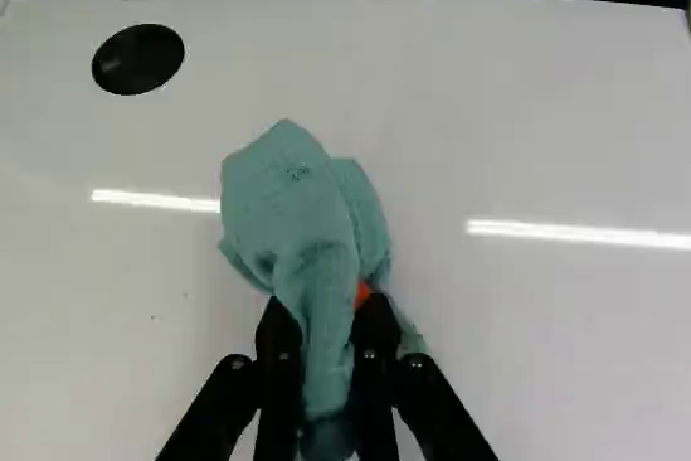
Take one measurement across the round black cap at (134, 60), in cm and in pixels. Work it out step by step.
True size ≈ 8.7 cm
Endpoints: (92, 75), (182, 44)
Size in pixels = √((182 − 92)² + (75 − 44)²) = 95 px
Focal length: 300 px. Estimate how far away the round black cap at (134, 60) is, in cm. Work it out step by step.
Depth = focal length × true size / size in pixels = 300 × 8.7 / 95 = 27.5 cm
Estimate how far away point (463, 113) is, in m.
0.246
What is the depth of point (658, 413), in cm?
17.2
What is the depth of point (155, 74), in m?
0.269
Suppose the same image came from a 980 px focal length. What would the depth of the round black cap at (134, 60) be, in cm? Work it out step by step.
Depth = focal length × true size / size in pixels = 980 × 8.7 / 95 = 89.7 cm
